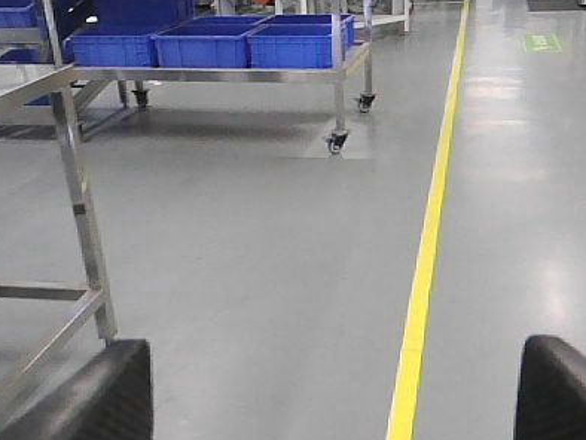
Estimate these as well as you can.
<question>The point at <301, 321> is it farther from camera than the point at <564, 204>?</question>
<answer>No.</answer>
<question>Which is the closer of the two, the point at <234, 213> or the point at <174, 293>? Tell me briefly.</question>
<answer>the point at <174, 293></answer>
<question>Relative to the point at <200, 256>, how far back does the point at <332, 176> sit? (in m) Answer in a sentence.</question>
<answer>The point at <332, 176> is 0.64 m farther back.</answer>
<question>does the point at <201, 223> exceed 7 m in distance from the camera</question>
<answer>No.</answer>
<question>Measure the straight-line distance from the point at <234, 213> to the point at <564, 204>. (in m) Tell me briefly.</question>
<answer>Roughly 1.27 m in a straight line.</answer>
